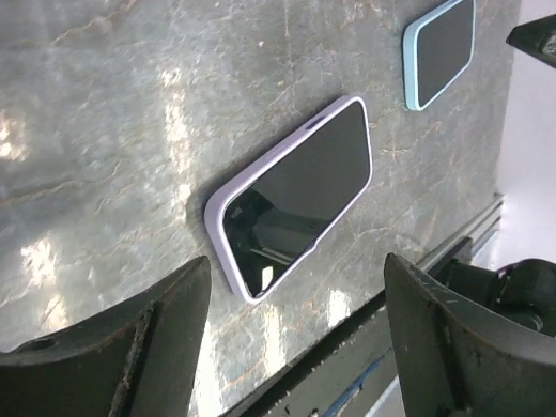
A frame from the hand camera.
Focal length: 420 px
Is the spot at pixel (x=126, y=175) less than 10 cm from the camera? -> No
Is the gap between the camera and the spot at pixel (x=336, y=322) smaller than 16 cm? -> No
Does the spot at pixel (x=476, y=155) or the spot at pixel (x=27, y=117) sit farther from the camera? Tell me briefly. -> Probably the spot at pixel (x=476, y=155).
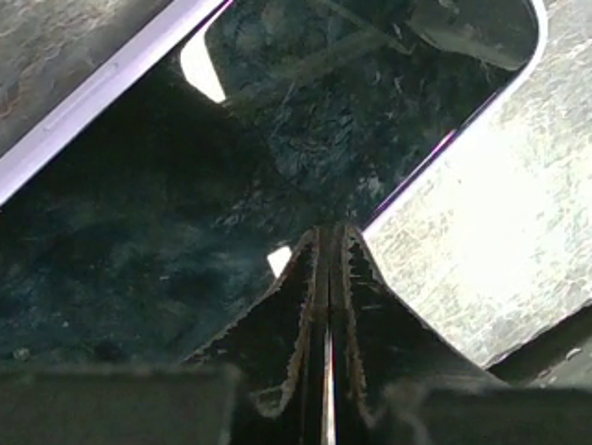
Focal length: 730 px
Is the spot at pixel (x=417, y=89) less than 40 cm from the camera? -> Yes
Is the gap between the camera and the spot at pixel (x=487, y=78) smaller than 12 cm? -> No
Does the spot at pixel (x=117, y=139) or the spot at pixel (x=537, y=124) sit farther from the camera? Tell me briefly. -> Probably the spot at pixel (x=537, y=124).
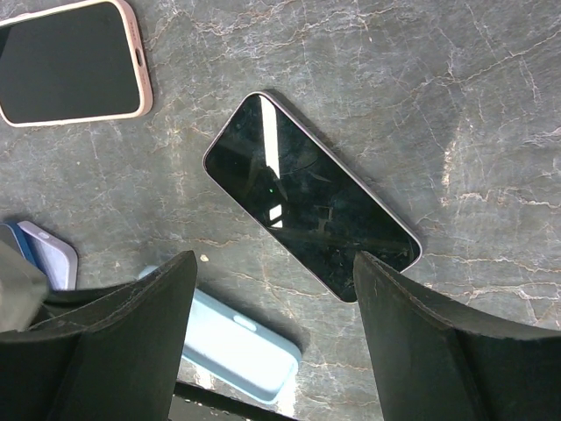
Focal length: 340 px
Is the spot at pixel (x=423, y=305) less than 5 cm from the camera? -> No
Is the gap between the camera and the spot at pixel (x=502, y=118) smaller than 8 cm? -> No
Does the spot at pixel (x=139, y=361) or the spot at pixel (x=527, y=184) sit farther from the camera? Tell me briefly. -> Probably the spot at pixel (x=527, y=184).
